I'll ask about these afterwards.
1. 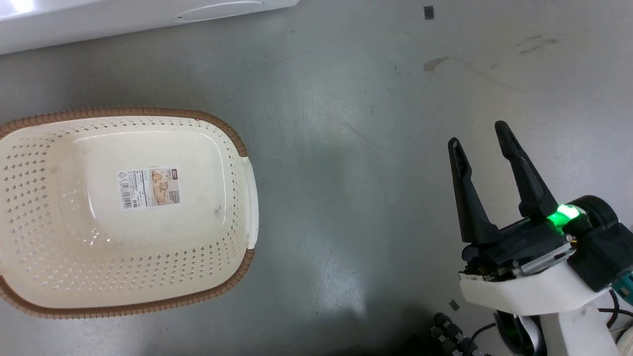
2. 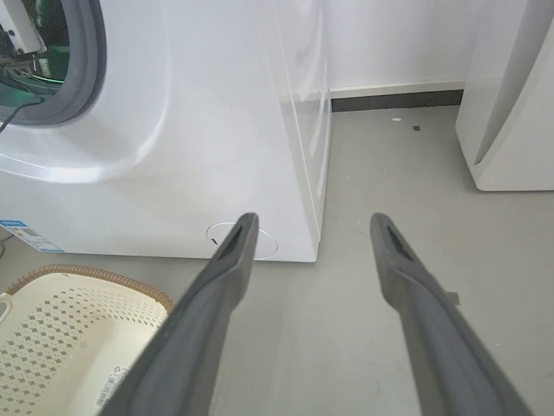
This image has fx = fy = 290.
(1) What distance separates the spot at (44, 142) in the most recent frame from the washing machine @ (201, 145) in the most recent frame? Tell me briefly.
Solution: Just about 0.235 m.
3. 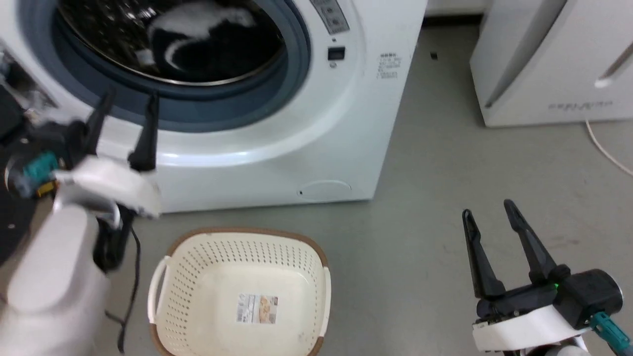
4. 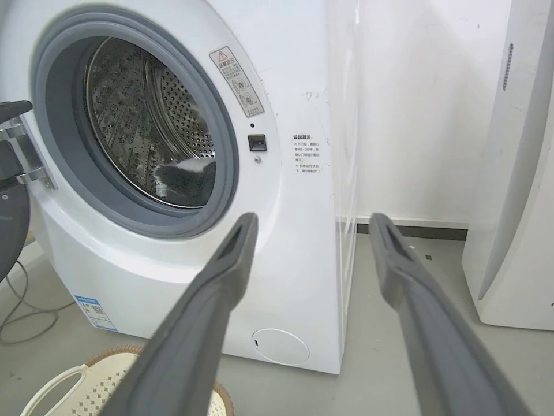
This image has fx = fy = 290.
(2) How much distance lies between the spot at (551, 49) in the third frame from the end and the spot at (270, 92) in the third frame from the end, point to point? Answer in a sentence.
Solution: They're about 0.353 m apart.
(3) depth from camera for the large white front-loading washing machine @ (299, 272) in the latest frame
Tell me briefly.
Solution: Around 0.429 m.
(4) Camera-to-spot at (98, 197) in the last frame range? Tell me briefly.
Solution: Maybe 0.523 m.
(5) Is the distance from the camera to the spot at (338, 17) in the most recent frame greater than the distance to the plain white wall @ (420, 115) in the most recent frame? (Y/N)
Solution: N
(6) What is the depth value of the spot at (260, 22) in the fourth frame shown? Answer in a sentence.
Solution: It's roughly 0.279 m from the lens.
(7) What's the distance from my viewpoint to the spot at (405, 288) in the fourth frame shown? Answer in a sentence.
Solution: It's about 0.076 m away.
